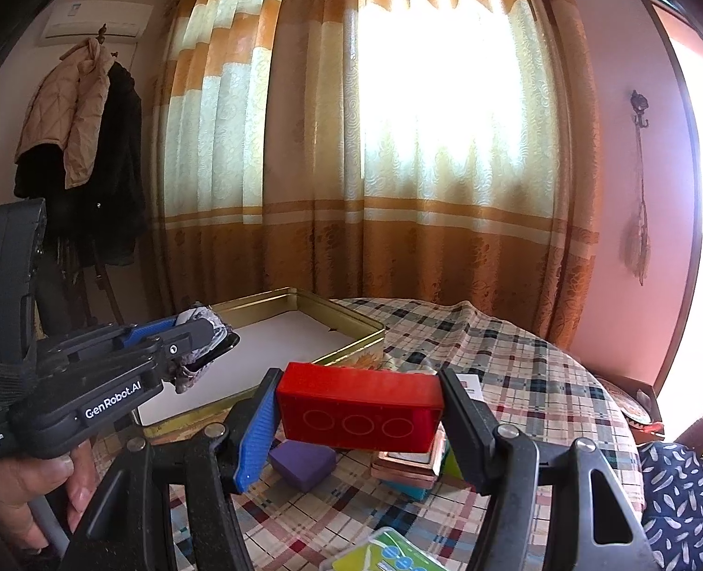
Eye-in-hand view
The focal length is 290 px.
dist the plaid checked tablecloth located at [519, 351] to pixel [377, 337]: 20.5 cm
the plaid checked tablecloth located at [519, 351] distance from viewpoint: 33.7 cm
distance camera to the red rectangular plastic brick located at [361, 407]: 9.5 cm
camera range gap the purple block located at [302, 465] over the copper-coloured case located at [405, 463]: 2.9 cm
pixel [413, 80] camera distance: 62.2 cm
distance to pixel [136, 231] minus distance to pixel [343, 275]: 15.1 cm
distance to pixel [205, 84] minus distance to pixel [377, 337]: 62.6 cm
